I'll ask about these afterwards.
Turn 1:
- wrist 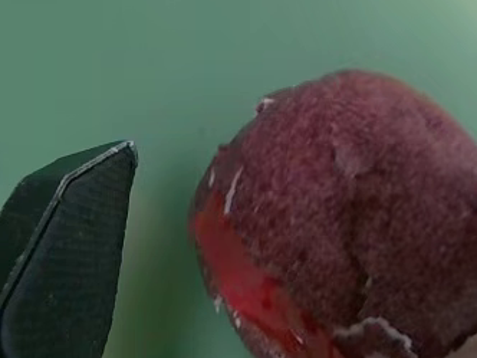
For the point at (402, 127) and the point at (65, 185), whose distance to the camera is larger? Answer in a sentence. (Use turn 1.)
The point at (402, 127) is the more distant one.
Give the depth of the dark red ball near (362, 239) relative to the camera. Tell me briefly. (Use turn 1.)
9.0 cm from the camera.
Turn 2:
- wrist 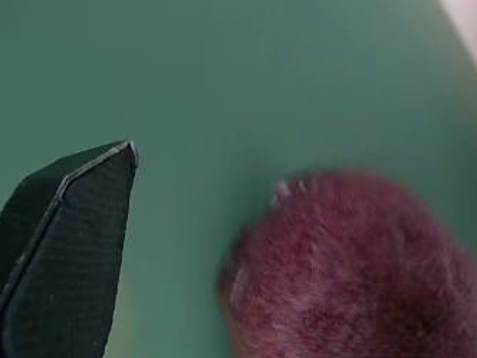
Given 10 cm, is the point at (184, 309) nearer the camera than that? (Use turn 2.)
No.
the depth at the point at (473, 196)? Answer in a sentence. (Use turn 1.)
It's about 9.5 cm away.
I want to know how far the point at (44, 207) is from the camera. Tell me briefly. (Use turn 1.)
7.3 cm from the camera.
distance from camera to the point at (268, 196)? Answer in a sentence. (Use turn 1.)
It's roughly 9.5 cm from the lens.
